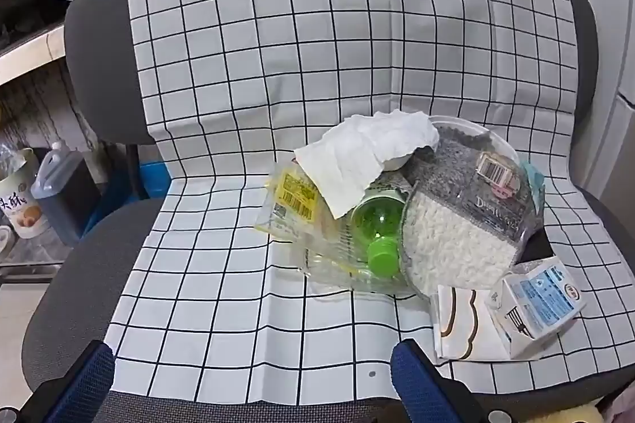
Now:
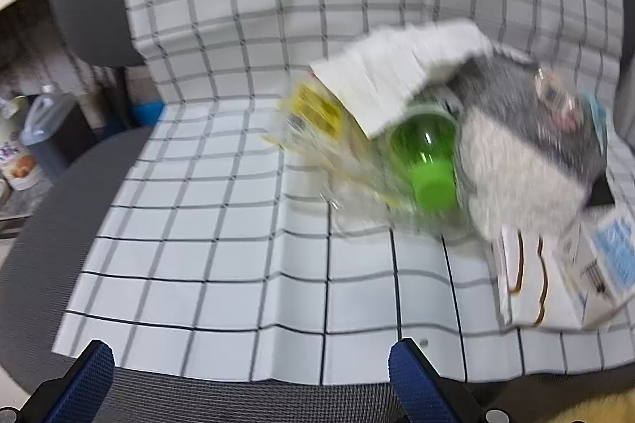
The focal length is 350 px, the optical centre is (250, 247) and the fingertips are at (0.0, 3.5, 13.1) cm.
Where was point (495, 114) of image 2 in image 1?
[438, 194]
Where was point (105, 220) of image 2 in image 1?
[127, 281]
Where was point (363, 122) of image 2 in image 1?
[332, 206]
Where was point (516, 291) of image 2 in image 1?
[446, 334]
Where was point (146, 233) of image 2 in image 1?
[163, 293]
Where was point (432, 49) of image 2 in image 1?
[387, 145]
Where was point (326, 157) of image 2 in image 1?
[302, 235]
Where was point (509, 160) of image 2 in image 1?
[449, 230]
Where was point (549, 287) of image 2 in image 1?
[479, 329]
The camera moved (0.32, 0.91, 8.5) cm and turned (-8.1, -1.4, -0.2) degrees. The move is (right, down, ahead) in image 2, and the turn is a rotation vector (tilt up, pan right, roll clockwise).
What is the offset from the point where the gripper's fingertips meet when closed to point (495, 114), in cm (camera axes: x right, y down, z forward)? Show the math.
In image 1: (438, 194)
Lens distortion: too large to triangulate
Depth ≈ 22.1 cm
Right of the camera ≈ 20.1 cm
Down from the camera ≈ -10.9 cm
Offset = (right, down, depth) - fingertips = (20.1, -10.9, 22.1) - (0.0, 3.5, 13.1) = (20.1, -14.4, 9.0) cm
Between the fingers? no
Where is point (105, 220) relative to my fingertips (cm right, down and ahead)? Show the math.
In image 1: (127, 281)
Lens distortion: too large to triangulate
Depth ≈ 32.0 cm
Right of the camera ≈ -14.2 cm
Down from the camera ≈ -2.6 cm
Offset = (right, down, depth) - fingertips = (-14.2, -2.6, 32.0) - (0.0, 3.5, 13.1) = (-14.2, -6.1, 18.9) cm
Between the fingers? no
